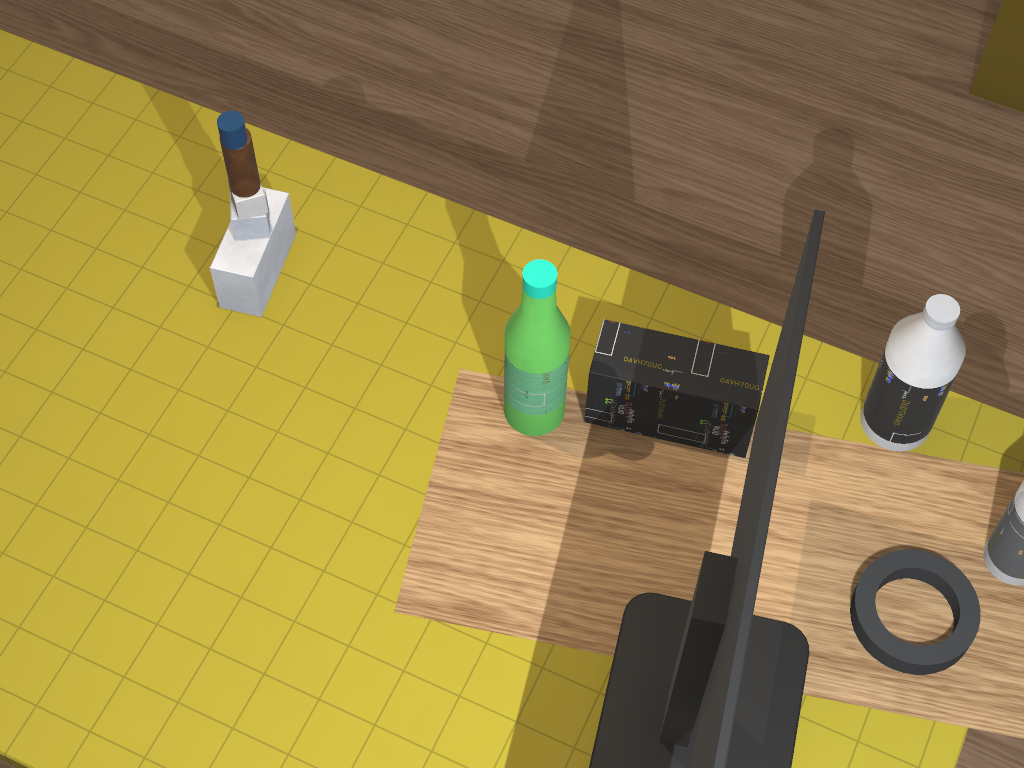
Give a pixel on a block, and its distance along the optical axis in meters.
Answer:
(254, 260), 1.598 meters

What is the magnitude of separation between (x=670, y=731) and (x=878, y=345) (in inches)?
49.59

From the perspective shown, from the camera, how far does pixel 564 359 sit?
148.6 centimetres

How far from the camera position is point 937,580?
4.879ft

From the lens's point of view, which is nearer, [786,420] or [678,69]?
[786,420]

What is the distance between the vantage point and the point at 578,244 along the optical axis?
8.559 feet

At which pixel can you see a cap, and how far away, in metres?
(232, 130), 1.473 metres

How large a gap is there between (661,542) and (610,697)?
0.542 ft

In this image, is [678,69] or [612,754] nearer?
[612,754]

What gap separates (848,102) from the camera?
2.770 metres

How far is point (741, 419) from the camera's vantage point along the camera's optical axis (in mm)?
1510

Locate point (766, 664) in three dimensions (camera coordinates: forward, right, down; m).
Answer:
(1.448, 0.227, 0.250)

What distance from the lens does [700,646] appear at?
122.0 centimetres

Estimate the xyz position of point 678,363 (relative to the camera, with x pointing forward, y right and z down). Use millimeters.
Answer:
(1514, 155, -19)

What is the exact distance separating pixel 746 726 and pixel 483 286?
0.528 meters

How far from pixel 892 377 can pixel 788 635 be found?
25.4 cm

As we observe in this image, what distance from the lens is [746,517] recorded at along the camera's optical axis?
124.4cm

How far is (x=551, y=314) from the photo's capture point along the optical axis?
143.2cm

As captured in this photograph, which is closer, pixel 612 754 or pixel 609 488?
pixel 612 754
